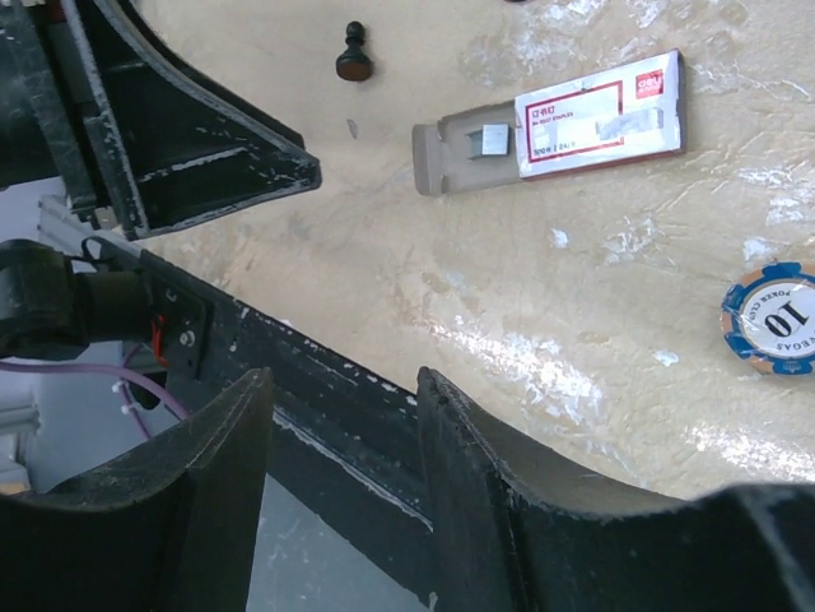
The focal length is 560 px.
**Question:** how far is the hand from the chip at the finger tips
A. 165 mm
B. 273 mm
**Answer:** A

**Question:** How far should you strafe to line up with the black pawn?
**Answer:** Right 6 mm

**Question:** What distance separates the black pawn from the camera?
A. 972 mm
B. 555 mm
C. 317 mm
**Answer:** C

